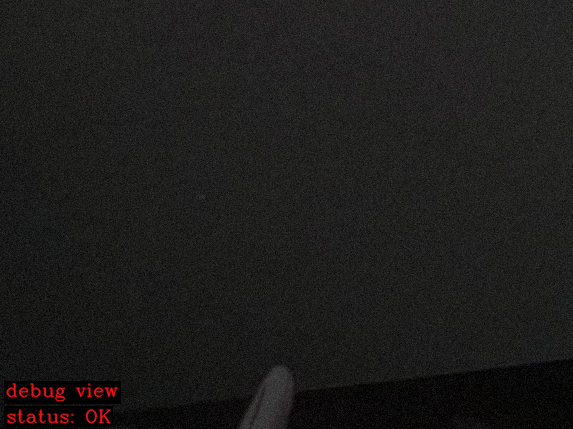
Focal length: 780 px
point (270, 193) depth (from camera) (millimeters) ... 766
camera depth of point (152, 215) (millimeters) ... 812
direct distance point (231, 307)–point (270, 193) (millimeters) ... 146
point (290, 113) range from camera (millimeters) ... 726
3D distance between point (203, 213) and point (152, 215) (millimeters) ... 58
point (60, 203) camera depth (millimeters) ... 837
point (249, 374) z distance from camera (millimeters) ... 868
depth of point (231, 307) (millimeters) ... 836
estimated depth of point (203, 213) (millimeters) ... 796
